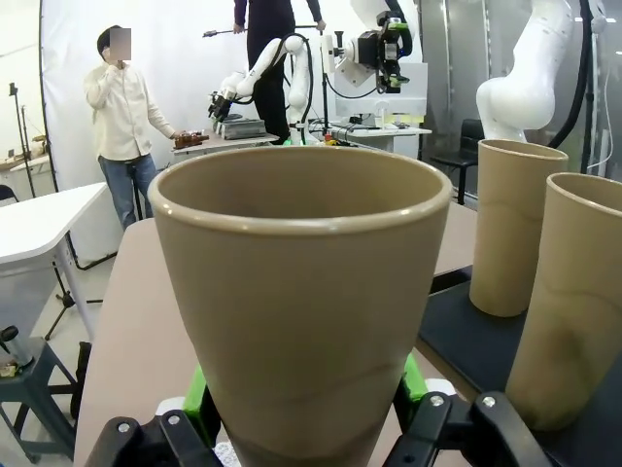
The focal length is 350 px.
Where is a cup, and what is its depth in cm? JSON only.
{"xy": [301, 250], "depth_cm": 5.6}
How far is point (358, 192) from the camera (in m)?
0.115
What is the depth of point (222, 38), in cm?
249.4
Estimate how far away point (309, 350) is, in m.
0.068
